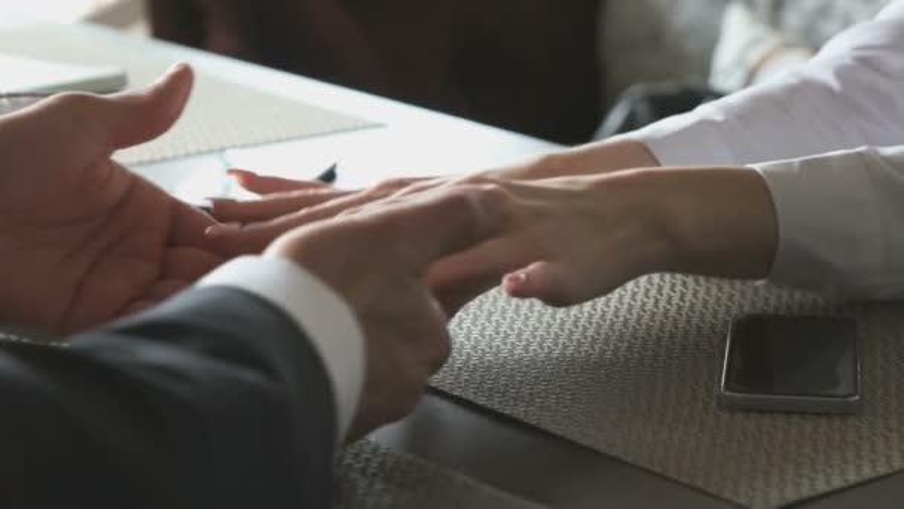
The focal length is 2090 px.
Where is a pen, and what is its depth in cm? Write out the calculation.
Pixel: (320, 177)
Opposite edges: (195, 207), (336, 171)
Size in pixels = √((336 − 195)² + (207 − 171)²) = 146 px
Physical size ≈ 11.0 cm
Distance = focal length × physical size ÷ size in pixels = 2090 × 11.0 ÷ 146 = 157.5 cm
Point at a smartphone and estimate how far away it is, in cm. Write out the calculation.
Pixel: (791, 365)
Opposite edges: (724, 365), (860, 366)
Size in pixels = √((860 − 724)² + (366 − 365)²) = 136 px
Physical size ≈ 7.8 cm
Distance = focal length × physical size ÷ size in pixels = 2090 × 7.8 ÷ 136 = 119.9 cm
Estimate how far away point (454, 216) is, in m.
1.113
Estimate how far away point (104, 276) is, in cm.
128.6
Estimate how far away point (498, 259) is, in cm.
123.1
